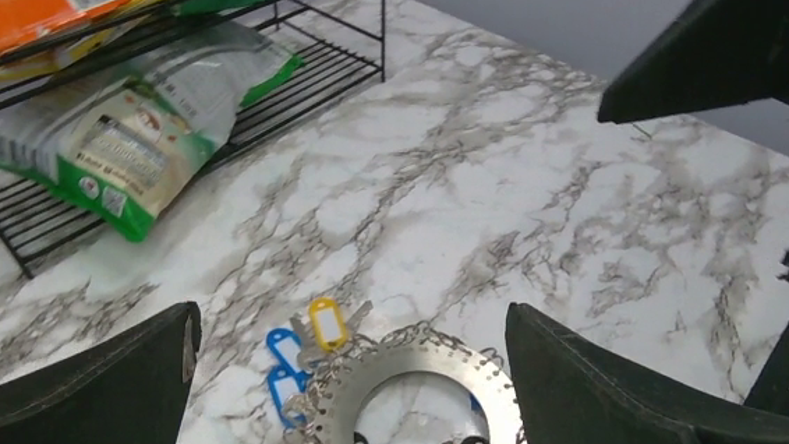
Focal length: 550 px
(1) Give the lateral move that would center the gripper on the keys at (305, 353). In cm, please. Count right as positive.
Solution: -4.3
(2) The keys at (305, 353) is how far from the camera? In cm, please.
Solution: 39.4
